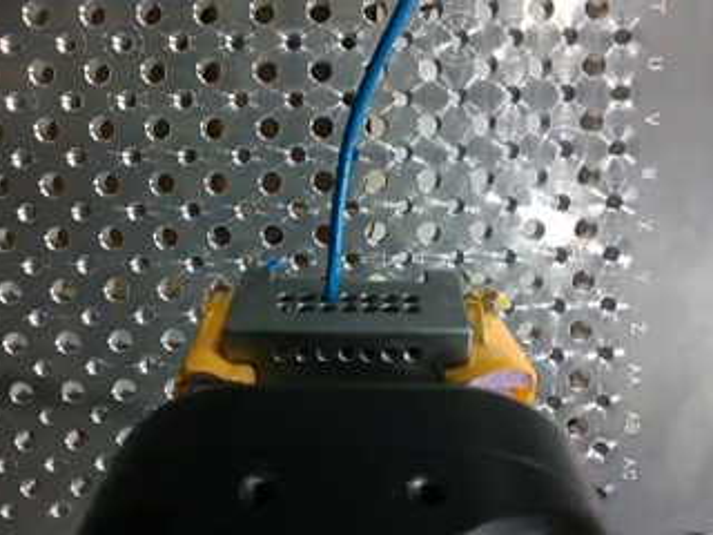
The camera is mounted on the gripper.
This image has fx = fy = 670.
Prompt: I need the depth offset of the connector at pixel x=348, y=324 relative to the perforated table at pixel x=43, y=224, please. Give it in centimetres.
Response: -13.3 centimetres.

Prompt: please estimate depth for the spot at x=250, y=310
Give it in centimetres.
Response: 12.0 centimetres.

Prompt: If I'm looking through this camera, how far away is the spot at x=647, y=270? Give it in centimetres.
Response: 26.4 centimetres.

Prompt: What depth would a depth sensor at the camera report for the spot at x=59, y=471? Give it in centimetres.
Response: 26.6 centimetres.

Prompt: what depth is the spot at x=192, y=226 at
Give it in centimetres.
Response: 25.2 centimetres.

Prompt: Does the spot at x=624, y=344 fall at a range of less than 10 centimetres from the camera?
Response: No.

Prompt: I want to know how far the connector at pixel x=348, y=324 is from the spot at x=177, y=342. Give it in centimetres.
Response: 16.0 centimetres.

